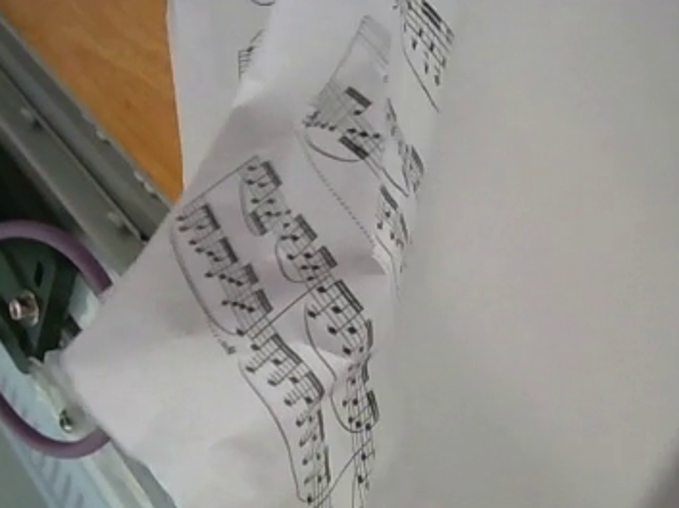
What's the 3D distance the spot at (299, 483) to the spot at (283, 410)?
17 mm
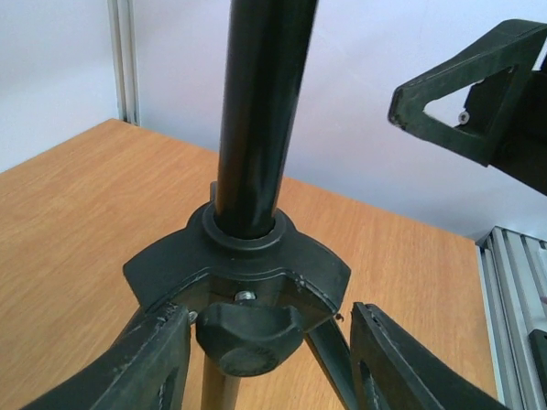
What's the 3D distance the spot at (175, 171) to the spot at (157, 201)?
85 mm
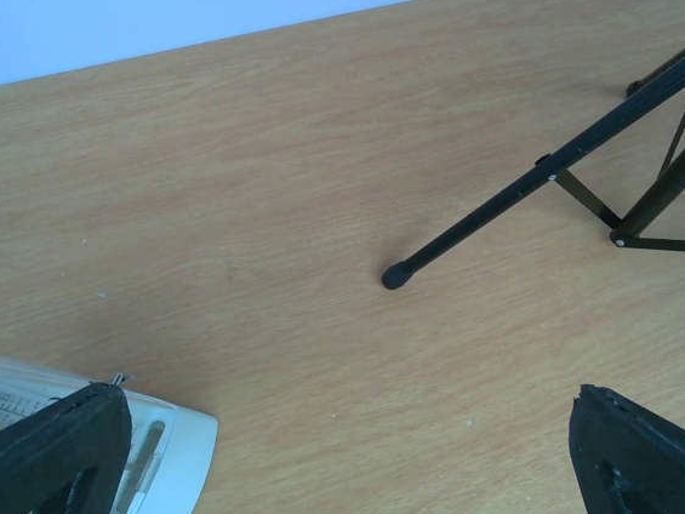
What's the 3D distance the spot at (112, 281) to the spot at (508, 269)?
343 mm
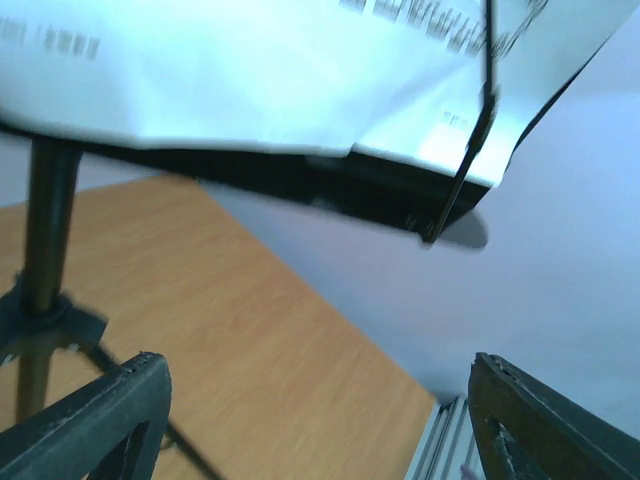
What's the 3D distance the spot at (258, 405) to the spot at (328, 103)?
501 mm
